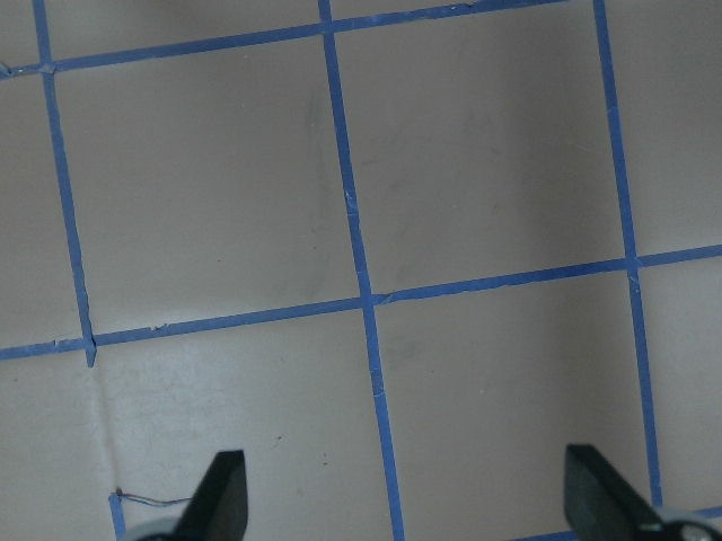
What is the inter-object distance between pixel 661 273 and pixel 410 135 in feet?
0.837

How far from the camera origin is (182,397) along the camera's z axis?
464mm

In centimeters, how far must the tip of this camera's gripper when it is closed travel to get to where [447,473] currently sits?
34.2

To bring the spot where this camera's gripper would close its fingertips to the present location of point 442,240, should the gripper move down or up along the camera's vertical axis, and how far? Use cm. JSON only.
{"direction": "up", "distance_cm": 8.4}

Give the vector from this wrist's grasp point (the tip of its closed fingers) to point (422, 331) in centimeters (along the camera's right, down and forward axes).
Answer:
(4.1, -0.3, 30.5)

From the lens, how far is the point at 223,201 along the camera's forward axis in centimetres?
45.6

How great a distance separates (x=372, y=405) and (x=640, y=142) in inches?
13.02

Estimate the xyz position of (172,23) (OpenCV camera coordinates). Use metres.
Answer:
(-0.163, -0.212, 0.447)

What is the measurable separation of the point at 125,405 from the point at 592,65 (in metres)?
0.507

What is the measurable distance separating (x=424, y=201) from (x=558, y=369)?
0.631 ft

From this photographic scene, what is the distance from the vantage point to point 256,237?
458mm

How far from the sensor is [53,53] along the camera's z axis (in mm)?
447

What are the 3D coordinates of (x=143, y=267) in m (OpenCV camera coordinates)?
(-0.191, -0.003, 0.457)

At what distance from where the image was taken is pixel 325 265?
0.461 m

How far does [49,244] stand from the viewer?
17.90 inches

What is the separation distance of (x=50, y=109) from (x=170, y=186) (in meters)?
0.122

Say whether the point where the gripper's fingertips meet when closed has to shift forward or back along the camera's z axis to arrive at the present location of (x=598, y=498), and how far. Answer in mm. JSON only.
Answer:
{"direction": "back", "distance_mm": 36}

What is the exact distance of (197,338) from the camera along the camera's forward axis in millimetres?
461

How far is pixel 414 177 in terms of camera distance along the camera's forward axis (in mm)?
458

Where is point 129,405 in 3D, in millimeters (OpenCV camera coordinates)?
(-207, 119, 463)

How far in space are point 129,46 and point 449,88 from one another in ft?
0.909

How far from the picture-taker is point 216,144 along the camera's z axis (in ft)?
1.487
